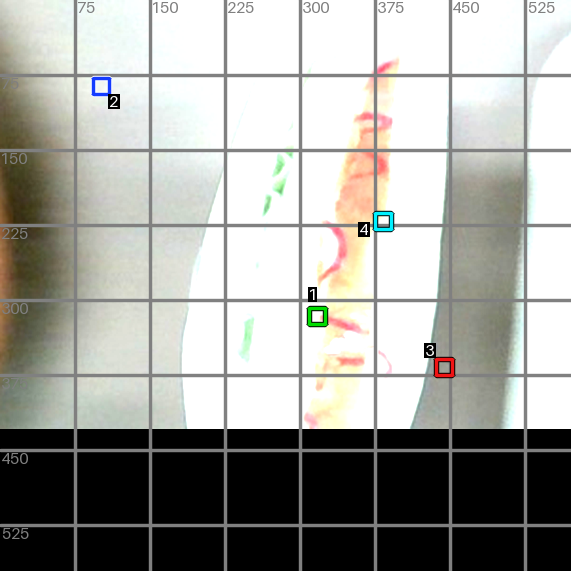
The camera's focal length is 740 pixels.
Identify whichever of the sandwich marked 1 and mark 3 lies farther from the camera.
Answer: mark 3
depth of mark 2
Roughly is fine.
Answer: approximately 30 cm
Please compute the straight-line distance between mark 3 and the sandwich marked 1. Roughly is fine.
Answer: approximately 19 cm
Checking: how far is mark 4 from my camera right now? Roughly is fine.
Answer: approximately 14 cm
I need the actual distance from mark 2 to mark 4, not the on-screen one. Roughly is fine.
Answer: approximately 19 cm
